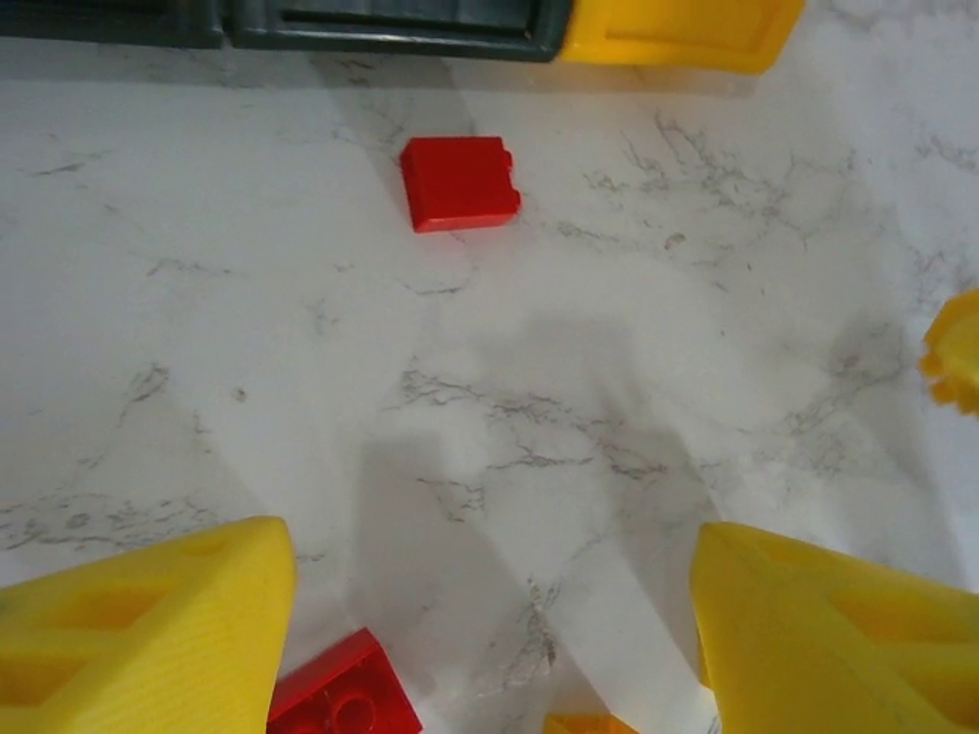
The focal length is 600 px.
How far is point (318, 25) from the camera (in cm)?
19.0
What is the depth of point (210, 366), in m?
0.19
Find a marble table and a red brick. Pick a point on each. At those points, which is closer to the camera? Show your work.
Marble table: at (733, 260), depth ≈ 29.7 cm
Red brick: at (459, 184), depth ≈ 22.2 cm
Depths: 22.2 < 29.7
Closer to the camera: red brick
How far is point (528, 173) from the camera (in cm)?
25.4
